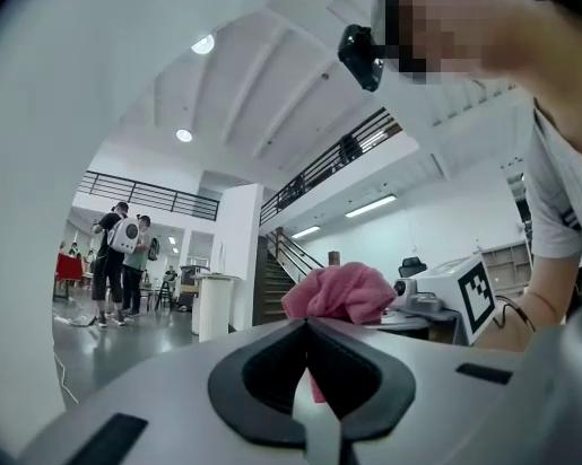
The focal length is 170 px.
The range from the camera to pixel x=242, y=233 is 91 in.
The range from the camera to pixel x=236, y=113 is 194 in.
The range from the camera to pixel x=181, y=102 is 162 in.
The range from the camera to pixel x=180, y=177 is 207 in.
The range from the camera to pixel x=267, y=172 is 280 in.
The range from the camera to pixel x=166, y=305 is 134 in.
